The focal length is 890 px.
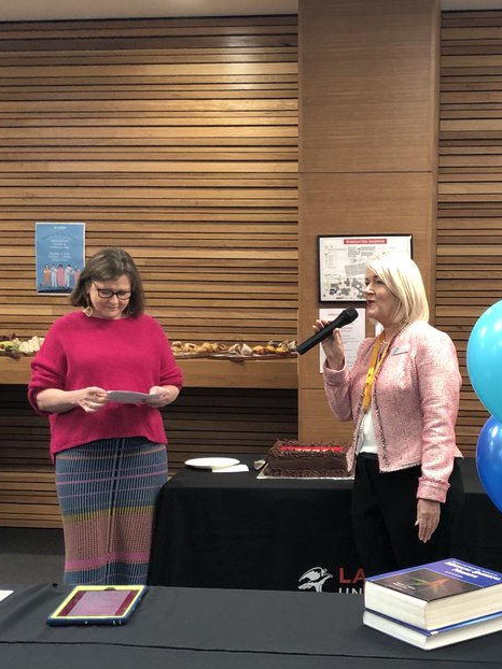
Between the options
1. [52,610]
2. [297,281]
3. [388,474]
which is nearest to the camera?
[52,610]

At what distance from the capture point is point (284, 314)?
5.78 m

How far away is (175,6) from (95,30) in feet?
1.97

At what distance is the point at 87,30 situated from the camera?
5.91 metres

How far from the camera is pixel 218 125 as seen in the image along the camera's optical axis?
19.1 feet

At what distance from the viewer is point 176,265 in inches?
233

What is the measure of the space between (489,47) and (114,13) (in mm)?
2338

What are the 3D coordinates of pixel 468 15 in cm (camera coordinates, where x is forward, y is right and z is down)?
(549, 133, -195)

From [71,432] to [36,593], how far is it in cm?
123

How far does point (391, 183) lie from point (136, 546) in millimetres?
2249

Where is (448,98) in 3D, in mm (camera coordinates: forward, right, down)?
(5528, 1225, -1456)

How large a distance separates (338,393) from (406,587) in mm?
1407

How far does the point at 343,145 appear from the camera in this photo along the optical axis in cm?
459

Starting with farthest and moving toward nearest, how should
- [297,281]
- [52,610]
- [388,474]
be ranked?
[297,281] → [388,474] → [52,610]

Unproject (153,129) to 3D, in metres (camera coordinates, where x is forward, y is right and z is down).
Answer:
(5.90, -0.62, -1.31)

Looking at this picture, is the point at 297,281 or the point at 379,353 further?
the point at 297,281

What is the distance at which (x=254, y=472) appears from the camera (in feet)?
12.8

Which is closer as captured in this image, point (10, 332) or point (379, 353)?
point (379, 353)

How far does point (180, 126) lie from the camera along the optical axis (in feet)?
19.3

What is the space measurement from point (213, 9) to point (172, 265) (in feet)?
5.22

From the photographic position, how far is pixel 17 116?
605 cm

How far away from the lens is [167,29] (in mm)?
5833

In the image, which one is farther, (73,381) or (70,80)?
(70,80)
